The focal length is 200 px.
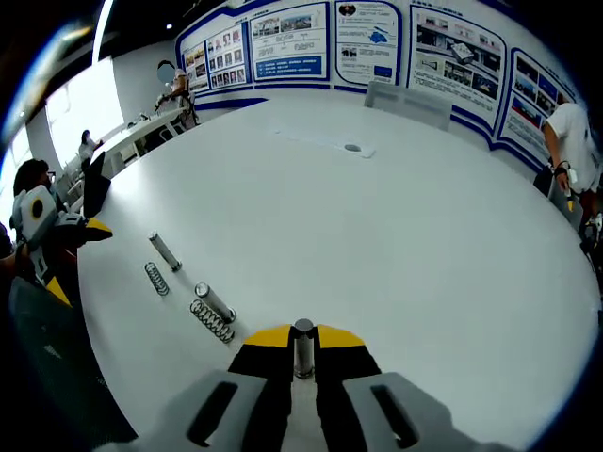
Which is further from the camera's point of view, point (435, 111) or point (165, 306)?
point (435, 111)

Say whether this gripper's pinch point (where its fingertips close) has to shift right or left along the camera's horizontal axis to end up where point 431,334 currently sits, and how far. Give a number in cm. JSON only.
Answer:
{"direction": "right", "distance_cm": 11.6}

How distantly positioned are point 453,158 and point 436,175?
0.636ft

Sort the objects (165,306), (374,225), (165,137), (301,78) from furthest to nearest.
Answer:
1. (301,78)
2. (165,137)
3. (374,225)
4. (165,306)

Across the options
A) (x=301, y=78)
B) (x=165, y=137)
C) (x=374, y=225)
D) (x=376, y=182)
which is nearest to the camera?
(x=374, y=225)

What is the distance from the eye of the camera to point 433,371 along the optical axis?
0.386 ft

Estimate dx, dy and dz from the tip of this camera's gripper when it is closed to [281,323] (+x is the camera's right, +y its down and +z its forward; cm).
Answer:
(-2.5, 1.9, 3.7)

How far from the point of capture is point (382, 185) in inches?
12.01

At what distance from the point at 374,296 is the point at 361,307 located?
0.73 inches

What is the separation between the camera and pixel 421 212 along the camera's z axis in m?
0.261

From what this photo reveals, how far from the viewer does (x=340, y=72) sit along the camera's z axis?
155.9cm

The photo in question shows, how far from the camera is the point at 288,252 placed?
21.7 centimetres

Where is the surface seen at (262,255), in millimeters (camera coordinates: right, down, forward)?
(-47, 26, 214)

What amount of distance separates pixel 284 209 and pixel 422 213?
0.669 feet

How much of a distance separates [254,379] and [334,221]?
8.38 inches

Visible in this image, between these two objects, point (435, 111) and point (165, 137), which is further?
point (165, 137)

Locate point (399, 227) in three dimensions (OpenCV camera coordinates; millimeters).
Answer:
(123, -6, 241)

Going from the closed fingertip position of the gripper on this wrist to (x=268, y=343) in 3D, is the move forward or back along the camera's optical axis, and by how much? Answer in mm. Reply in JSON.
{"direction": "back", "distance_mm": 42}

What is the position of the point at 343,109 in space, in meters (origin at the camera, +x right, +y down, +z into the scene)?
(0.161, -0.517, 0.713)

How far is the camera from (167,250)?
0.181 metres

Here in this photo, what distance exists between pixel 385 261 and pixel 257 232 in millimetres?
155

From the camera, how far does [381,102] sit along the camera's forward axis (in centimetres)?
75.4

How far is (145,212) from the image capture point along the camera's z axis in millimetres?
281

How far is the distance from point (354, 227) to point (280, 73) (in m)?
2.585

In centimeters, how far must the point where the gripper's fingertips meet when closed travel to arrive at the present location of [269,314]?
5.7

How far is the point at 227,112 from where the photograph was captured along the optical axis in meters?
2.762

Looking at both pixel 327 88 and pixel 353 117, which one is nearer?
pixel 353 117
